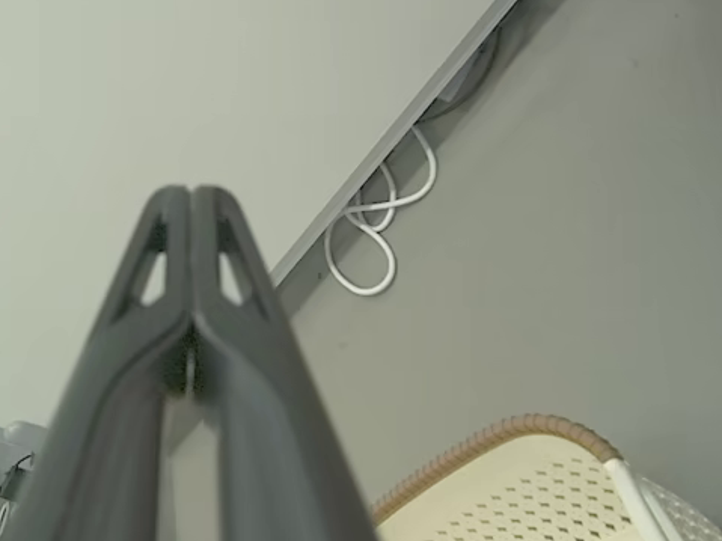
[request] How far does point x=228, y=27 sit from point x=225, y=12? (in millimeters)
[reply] Best guess: 16 mm.
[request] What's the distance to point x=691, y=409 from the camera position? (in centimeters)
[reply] Looks like 57.4 cm.
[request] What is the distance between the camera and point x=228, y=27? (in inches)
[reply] The depth is 27.2 in.
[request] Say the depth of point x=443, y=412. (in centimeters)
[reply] About 73.8 cm from the camera.
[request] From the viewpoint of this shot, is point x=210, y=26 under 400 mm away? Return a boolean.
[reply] false
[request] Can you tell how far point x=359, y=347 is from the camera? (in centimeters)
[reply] That's 86.4 cm.
